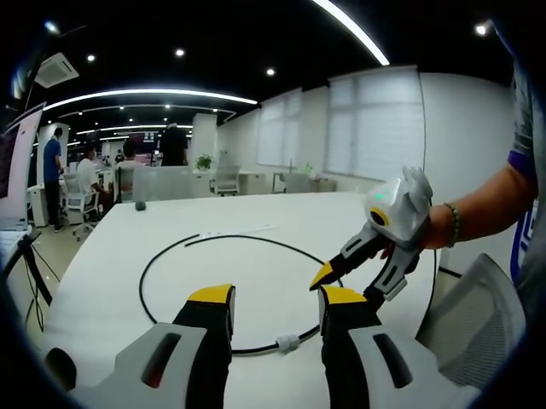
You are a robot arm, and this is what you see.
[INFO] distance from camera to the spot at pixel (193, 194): 46.6 inches.
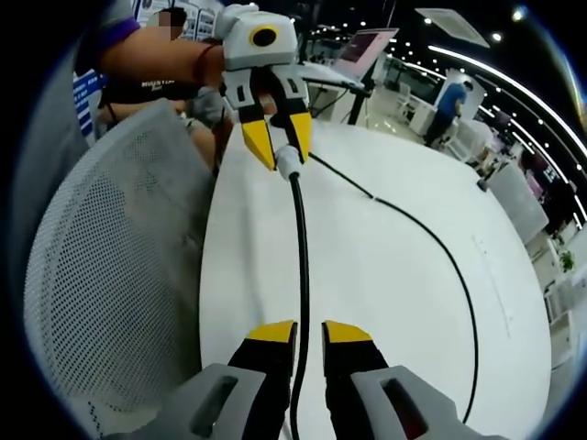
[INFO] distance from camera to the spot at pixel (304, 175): 13.8 inches.
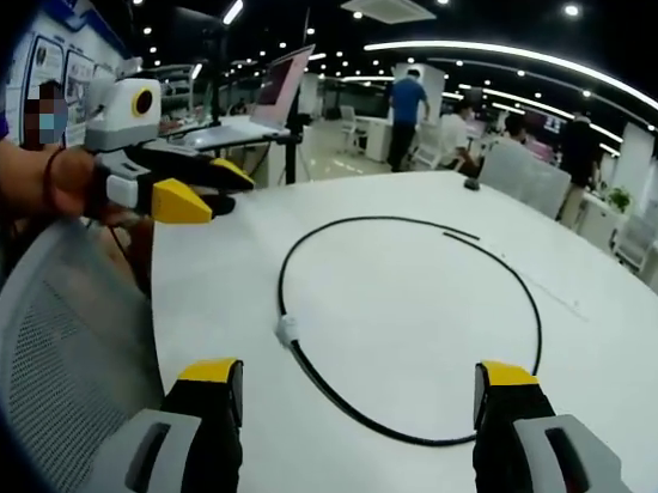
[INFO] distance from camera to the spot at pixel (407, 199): 26.3 inches.
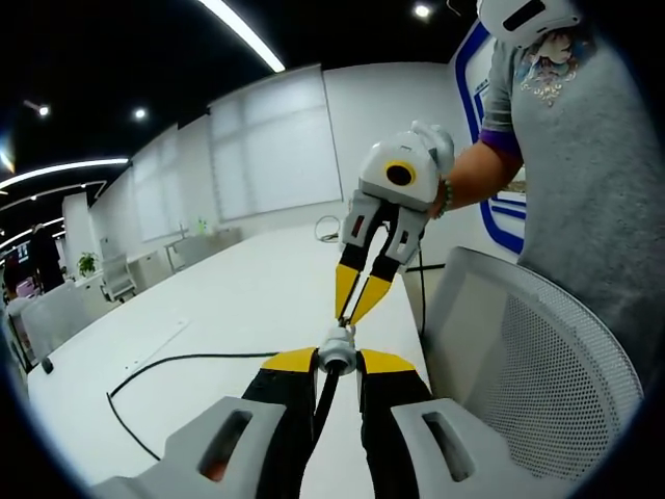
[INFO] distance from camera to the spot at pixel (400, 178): 7.3 inches.
